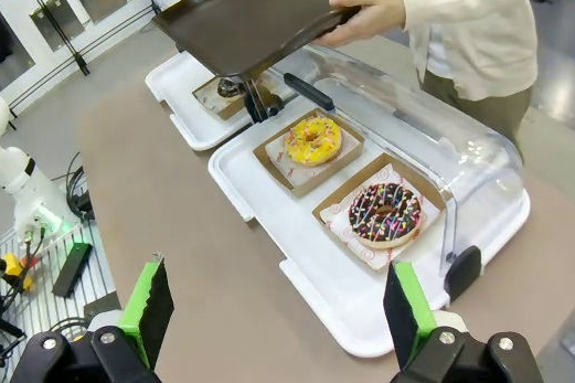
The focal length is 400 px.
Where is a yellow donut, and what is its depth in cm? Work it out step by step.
Location: (313, 141)
Edge pixels: (287, 149), (340, 133)
Apparent size = √((340 − 287)² + (149 − 133)²) = 55 px
True size ≈ 8.9 cm
Distance = focal length × true size ÷ apparent size = 400 × 8.9 ÷ 55 = 64.7 cm
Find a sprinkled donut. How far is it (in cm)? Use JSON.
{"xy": [384, 213], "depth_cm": 48.8}
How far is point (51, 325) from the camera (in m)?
0.79
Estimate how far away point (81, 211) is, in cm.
100.5
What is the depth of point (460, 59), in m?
0.65
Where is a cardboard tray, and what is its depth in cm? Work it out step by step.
Location: (259, 151)
Edge pixels: (273, 177), (347, 123)
Apparent size = √((347 − 273)² + (177 − 123)²) = 92 px
True size ≈ 14.9 cm
Distance = focal length × true size ÷ apparent size = 400 × 14.9 ÷ 92 = 64.8 cm
